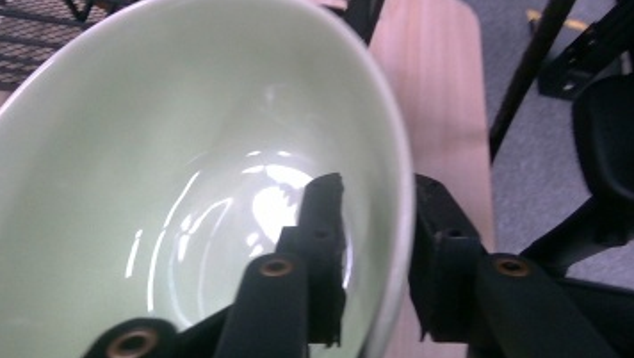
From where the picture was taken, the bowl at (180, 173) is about seventeen centimetres away.
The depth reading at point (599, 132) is twenty-one centimetres.
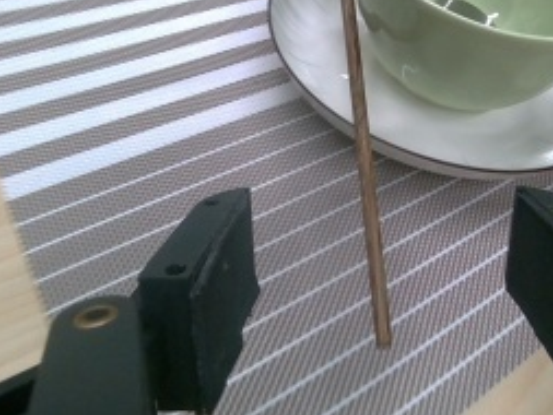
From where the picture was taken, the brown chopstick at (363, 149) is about seventeen centimetres away.
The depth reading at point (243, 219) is nine centimetres.
